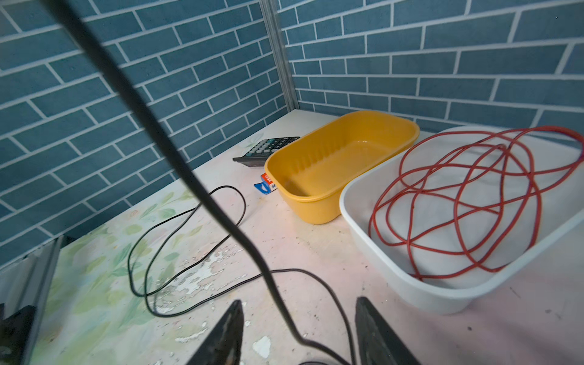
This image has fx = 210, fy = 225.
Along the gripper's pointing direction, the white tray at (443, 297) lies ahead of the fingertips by 42 mm.
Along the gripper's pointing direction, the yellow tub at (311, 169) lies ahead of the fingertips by 335 mm.
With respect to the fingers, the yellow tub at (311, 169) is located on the right.
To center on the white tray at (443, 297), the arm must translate right.
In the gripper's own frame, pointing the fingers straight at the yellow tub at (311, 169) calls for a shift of 34 mm to the right and 66 mm down.
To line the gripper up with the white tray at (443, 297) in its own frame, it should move 112 mm to the right and 49 mm down.
